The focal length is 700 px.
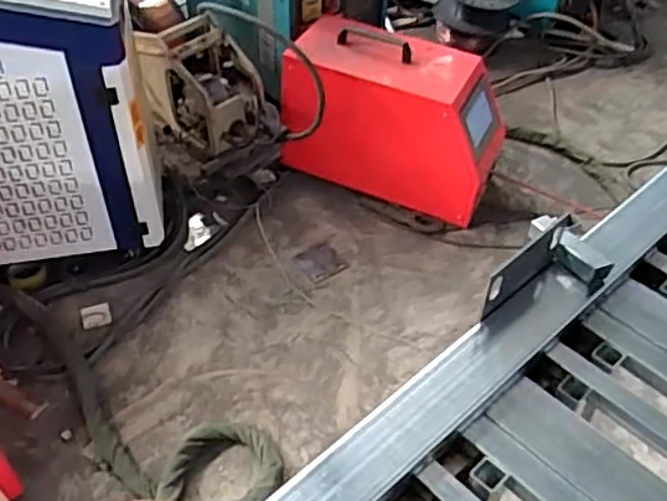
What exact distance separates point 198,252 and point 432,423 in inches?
54.91

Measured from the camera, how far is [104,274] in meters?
1.766

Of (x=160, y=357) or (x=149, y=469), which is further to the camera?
(x=160, y=357)

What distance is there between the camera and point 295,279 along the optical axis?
5.814ft

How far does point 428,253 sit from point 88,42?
944 millimetres

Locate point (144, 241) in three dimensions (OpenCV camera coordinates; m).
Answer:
(-0.458, -0.022, 1.684)

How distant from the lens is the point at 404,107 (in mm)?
1758

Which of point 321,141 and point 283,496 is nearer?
point 283,496

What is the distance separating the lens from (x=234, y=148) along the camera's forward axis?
73.86 inches

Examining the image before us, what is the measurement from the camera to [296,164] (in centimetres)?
201.3

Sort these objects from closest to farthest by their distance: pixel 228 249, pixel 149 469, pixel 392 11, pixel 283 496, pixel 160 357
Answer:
1. pixel 283 496
2. pixel 149 469
3. pixel 160 357
4. pixel 228 249
5. pixel 392 11

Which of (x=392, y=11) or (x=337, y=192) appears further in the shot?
(x=392, y=11)

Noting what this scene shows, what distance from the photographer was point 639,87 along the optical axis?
95.31 inches

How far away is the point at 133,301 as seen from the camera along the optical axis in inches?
66.41

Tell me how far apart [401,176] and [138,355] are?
0.825 meters

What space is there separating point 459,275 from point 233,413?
65.1 centimetres

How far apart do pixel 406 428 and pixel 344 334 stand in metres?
1.103

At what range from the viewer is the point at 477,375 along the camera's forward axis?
1.799ft

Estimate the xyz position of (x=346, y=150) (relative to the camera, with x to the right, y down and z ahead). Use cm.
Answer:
(3.4, -27.1, 192.2)

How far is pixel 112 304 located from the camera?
5.461ft

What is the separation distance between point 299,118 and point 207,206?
0.353 metres

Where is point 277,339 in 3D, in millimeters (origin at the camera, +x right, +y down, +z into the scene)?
(-130, 204, 1605)

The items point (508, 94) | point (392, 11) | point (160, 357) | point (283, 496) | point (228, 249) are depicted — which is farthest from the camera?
point (392, 11)
